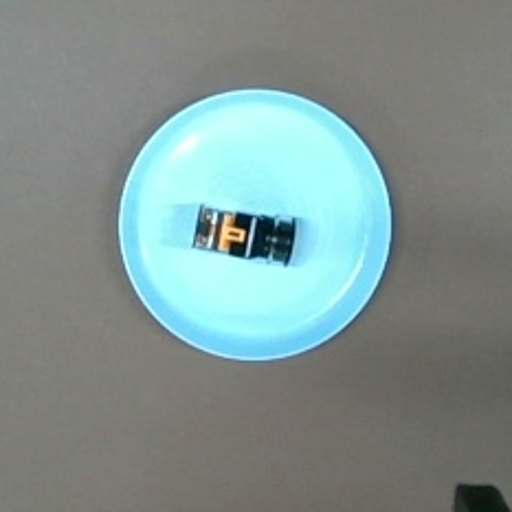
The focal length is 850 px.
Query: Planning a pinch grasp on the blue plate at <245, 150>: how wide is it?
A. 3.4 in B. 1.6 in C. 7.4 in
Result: C. 7.4 in
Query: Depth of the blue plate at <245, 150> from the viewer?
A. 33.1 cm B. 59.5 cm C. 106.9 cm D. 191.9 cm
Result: B. 59.5 cm
